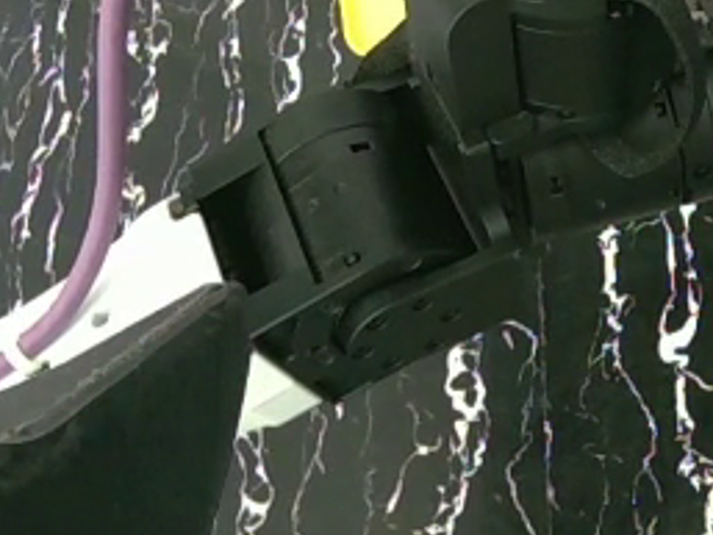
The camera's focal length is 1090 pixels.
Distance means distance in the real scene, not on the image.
The distance of the point at (23, 389) from the point at (642, 505) is about 17.6 inches.
Between the point at (325, 40) and the point at (456, 242), the greater distance from the camera belongs to the point at (325, 40).
The scene depth at the point at (553, 231) is 12.7 inches.
